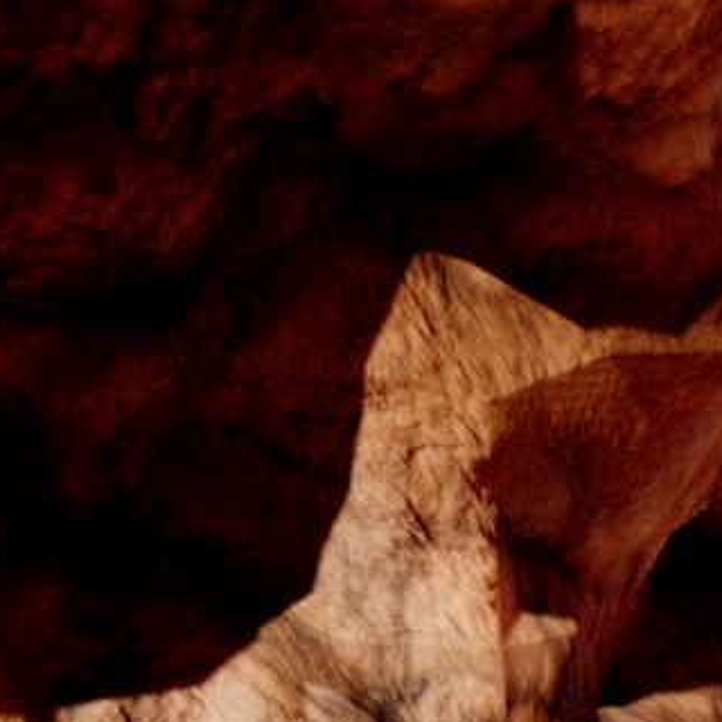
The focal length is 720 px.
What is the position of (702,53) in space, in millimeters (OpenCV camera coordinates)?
(1949, -1758, 4827)

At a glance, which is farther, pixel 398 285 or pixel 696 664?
pixel 696 664

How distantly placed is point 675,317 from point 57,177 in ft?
11.5

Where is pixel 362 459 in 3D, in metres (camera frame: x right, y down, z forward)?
(-0.01, 0.49, 3.47)

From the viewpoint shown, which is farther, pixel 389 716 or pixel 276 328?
pixel 276 328

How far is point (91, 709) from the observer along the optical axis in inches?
90.7

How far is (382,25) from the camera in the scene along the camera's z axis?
3.65m

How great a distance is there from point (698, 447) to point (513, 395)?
1751mm

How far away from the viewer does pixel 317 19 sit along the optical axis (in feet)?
11.8

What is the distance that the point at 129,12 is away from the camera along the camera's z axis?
10.5ft

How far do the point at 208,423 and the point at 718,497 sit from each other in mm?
11173

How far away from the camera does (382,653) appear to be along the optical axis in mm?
2999

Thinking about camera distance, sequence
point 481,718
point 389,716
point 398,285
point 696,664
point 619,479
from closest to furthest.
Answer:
point 389,716 < point 481,718 < point 398,285 < point 619,479 < point 696,664

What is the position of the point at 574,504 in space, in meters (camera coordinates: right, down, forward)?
(1.16, 0.83, 4.18)

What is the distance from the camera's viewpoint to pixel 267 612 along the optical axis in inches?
115

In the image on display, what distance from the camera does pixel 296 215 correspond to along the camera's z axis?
3.80 meters

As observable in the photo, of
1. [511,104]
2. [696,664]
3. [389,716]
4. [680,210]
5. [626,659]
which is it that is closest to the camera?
[389,716]

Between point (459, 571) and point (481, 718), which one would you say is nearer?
point (481, 718)

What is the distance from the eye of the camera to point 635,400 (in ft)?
14.7

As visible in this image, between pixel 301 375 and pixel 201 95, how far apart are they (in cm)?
137

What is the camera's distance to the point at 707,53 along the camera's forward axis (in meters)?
4.86

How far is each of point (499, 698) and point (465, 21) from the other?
122 inches

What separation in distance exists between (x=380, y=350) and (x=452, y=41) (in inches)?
58.6
